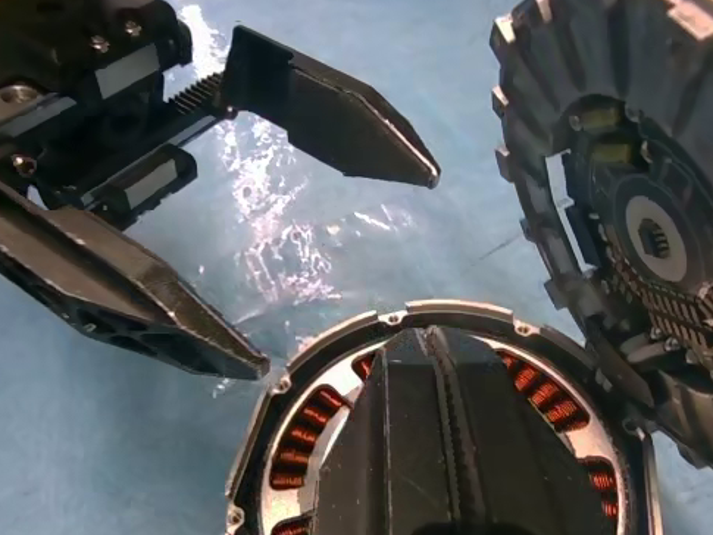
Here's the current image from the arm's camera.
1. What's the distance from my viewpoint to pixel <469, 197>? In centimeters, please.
23.0 centimeters
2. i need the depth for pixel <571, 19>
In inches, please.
3.5 inches
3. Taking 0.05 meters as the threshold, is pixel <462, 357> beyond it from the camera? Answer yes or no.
yes
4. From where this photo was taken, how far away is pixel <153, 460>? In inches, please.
6.9 inches
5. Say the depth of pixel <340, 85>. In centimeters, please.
15.7 centimeters
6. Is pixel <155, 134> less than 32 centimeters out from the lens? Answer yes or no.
yes
